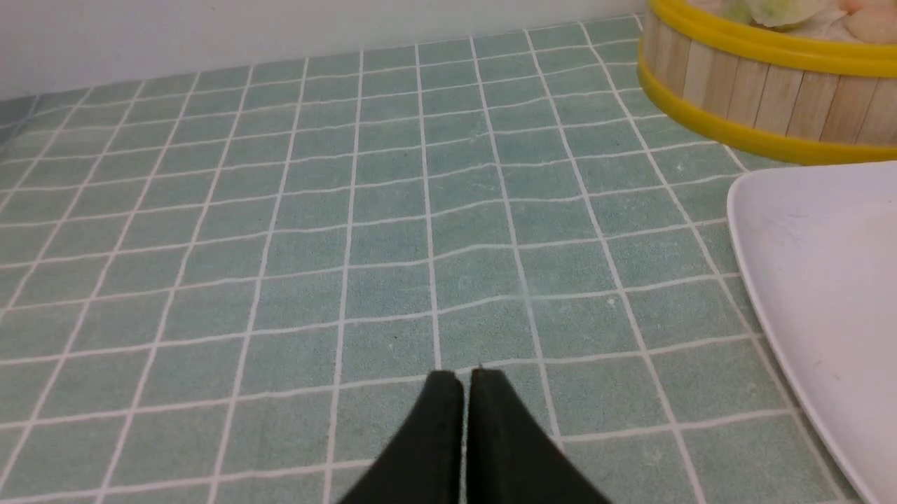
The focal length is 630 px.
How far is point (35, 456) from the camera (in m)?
0.276
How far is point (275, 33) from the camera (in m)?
0.543
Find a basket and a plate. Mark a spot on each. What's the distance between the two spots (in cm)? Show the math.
Basket: at (757, 91), depth ≈ 36.2 cm
Plate: at (827, 280), depth ≈ 30.1 cm
Offset across the image ≈ 10.6 cm
Depth offset = 36.2 - 30.1 = 6.1 cm
Total distance = √(offset across the image² + depth offset²) = √(10.6² + 6.1²) = 12.2 cm
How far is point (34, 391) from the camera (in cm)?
30.3
